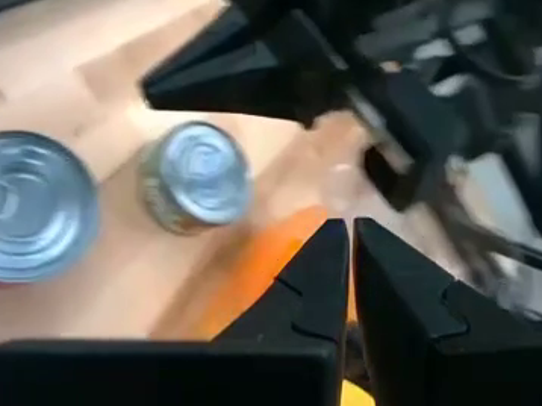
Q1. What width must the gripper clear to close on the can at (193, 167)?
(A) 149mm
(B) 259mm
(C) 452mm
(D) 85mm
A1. (D)

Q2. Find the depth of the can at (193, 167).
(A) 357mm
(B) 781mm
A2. (A)

